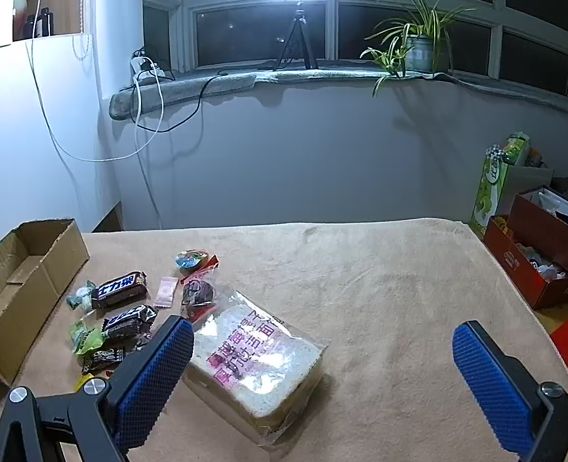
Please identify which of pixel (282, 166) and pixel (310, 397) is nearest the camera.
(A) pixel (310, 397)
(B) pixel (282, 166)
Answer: (A)
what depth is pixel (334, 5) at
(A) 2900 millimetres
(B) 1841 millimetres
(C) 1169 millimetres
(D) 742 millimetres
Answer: (C)
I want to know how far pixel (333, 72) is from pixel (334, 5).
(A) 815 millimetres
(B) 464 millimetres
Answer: (A)
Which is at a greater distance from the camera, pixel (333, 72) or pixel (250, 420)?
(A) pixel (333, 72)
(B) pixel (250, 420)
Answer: (A)
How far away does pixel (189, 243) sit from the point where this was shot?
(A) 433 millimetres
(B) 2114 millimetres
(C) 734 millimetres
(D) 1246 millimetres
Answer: (A)
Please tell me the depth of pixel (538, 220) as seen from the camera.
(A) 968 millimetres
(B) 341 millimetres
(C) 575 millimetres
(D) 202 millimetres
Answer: (C)
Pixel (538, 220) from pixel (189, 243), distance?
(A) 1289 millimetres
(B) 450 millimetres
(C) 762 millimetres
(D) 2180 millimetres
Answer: (C)
